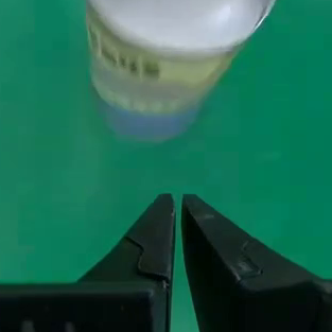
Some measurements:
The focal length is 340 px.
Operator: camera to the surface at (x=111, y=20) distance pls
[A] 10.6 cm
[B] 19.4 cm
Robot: A
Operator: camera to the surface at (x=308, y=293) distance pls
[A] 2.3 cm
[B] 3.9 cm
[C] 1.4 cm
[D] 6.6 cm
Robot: B
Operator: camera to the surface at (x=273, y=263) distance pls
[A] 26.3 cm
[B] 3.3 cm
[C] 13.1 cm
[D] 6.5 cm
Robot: D
